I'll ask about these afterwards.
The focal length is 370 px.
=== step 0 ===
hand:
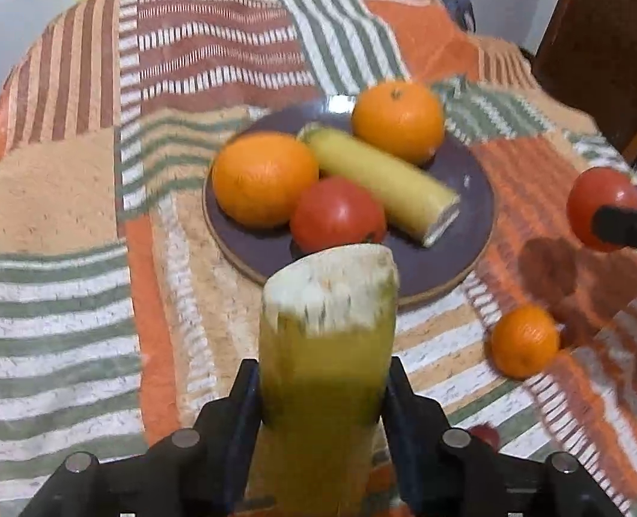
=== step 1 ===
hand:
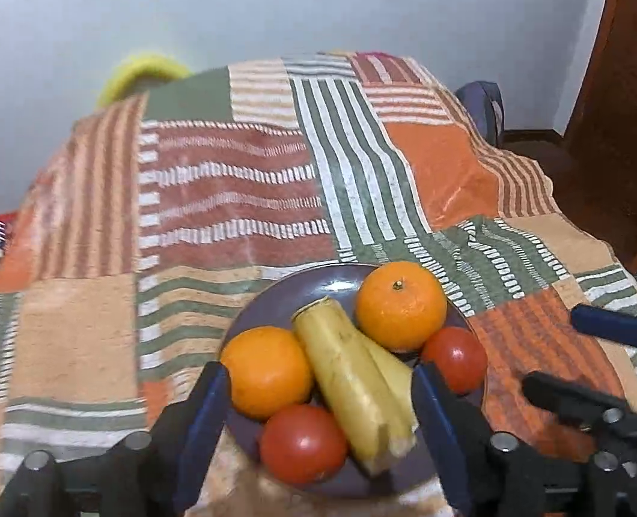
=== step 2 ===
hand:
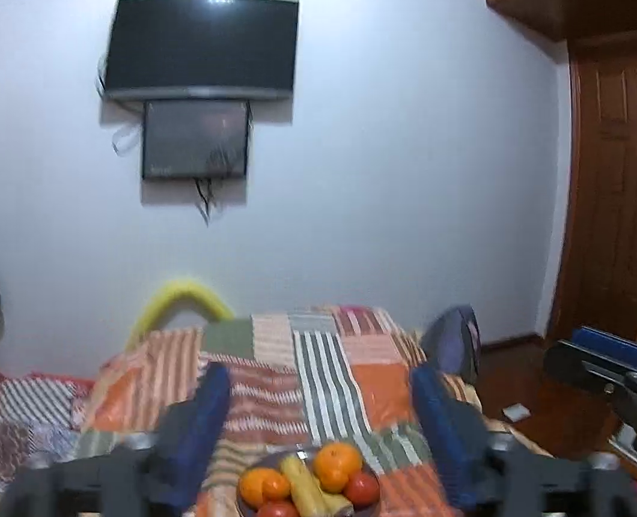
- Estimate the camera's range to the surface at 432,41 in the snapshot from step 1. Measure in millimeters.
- About 1229mm
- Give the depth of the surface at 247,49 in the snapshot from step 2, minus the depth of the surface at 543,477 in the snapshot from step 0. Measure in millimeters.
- 1145mm
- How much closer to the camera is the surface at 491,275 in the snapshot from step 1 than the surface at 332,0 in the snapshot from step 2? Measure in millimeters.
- 1008mm
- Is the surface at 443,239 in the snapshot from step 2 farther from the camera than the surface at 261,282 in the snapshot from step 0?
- Yes
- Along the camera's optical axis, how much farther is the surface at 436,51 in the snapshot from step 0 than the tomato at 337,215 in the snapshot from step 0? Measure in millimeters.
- About 186mm
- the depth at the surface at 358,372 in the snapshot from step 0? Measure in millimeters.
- About 91mm
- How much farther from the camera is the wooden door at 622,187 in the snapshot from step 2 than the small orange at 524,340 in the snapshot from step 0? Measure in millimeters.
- 1347mm
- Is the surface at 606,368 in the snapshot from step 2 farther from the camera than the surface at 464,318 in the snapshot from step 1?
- No
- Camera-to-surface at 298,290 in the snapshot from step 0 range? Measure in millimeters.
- About 90mm
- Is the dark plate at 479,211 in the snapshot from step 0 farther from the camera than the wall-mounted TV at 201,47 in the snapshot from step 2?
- No
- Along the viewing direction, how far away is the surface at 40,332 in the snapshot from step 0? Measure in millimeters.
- About 171mm
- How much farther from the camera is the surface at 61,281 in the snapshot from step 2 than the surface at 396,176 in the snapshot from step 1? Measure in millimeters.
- 825mm
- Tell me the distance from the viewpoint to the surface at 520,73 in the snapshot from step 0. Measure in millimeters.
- About 421mm
